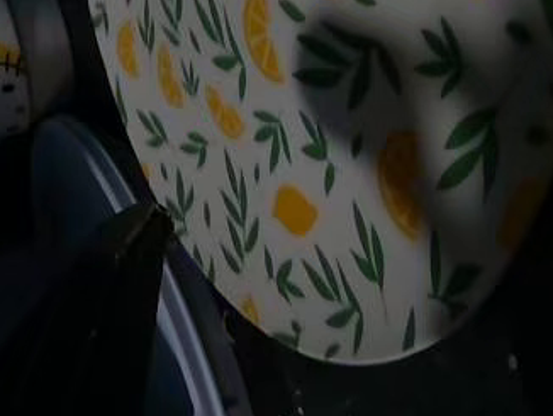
The distance from the camera to point x=335, y=270 is 16.7 cm.
The z-distance from the camera to point x=372, y=359 is 15.6 cm.
The Euclidean distance from point x=357, y=216 to point x=372, y=359 measures 3.2 cm.
